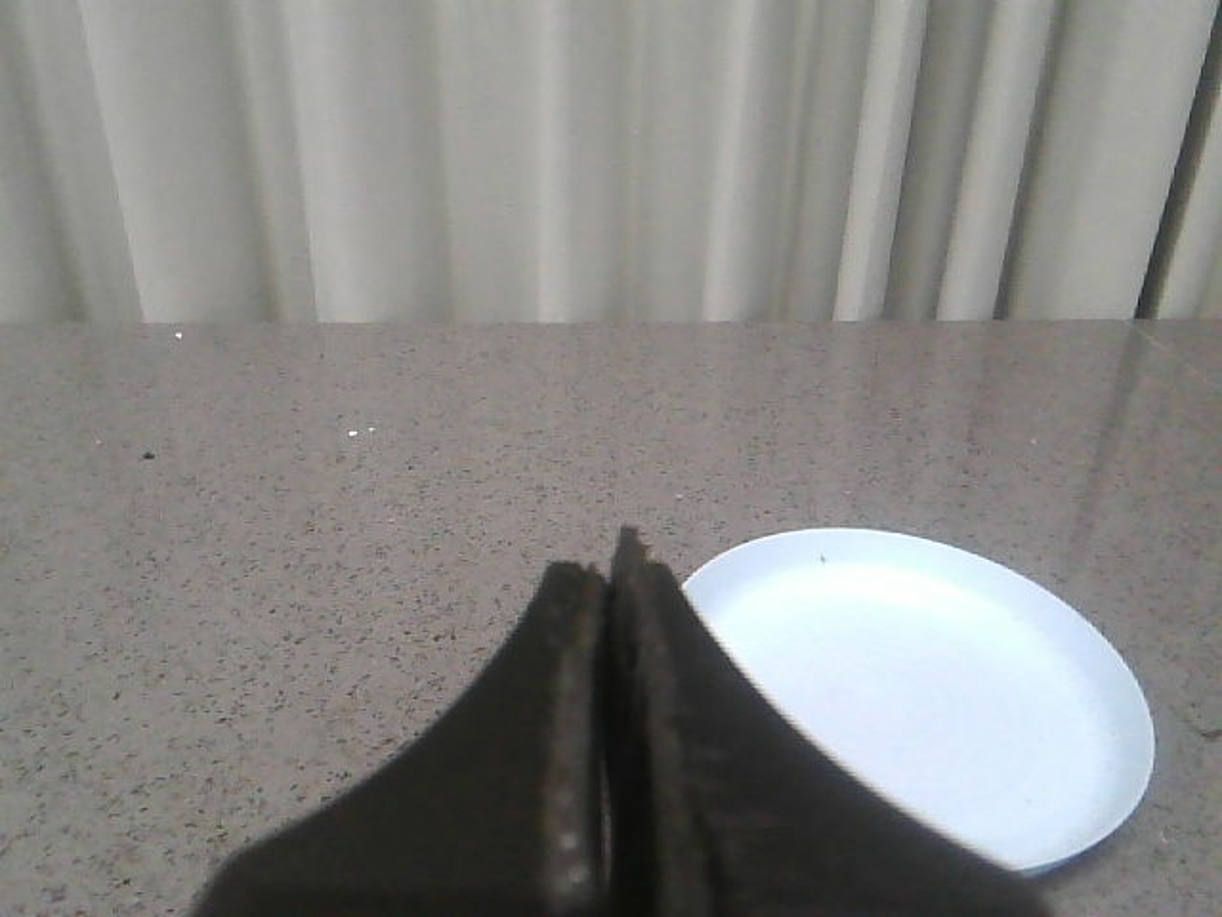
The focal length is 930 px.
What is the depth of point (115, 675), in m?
0.39
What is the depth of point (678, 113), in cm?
70.6
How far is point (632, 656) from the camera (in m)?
0.10
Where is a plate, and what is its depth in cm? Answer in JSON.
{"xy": [938, 696], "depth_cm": 38.1}
